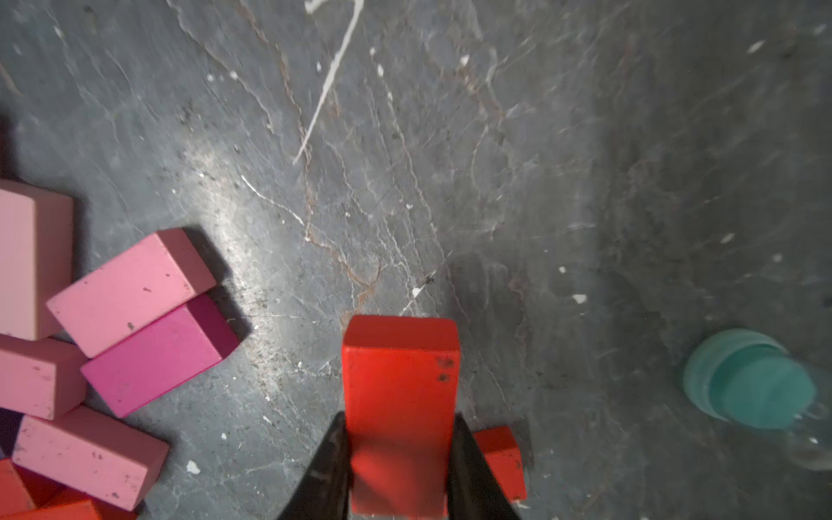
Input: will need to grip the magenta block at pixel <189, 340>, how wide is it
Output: 29 mm.
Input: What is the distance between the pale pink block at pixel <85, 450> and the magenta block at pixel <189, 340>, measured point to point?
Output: 81 mm.
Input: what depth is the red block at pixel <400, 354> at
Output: 72 mm.
